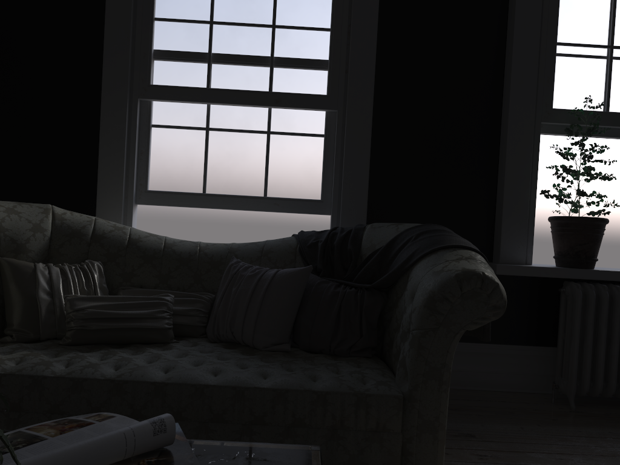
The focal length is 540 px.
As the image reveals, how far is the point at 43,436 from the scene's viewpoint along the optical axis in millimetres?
968

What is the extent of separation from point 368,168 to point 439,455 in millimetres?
2032

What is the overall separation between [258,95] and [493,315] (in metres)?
2.28

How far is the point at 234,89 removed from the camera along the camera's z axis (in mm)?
3673

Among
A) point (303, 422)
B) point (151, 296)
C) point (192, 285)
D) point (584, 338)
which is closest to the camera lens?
point (303, 422)

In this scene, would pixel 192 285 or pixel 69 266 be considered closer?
pixel 69 266

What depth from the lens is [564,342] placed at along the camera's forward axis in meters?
3.59

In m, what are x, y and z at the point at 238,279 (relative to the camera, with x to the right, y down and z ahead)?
(-0.38, 0.19, 2.87)

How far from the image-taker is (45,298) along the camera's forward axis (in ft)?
8.74

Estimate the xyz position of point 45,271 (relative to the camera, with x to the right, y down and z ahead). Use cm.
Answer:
(-137, 15, 277)

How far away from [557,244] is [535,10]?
1.60m

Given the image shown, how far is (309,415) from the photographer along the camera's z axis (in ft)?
7.11

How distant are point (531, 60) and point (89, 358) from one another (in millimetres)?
3309

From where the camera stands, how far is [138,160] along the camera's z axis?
3.72 metres

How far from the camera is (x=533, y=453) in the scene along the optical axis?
8.94 feet

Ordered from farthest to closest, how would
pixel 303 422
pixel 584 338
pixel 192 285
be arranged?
pixel 584 338 > pixel 192 285 > pixel 303 422

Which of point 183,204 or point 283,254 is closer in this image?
point 283,254

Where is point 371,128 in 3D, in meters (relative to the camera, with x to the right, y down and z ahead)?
(0.42, -0.79, 3.66)

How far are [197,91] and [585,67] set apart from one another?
2.69 metres

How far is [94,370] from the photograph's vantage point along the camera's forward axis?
2.22 meters

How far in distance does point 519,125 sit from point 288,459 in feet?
10.4

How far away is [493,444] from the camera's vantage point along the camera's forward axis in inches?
111

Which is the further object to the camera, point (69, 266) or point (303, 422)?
point (69, 266)
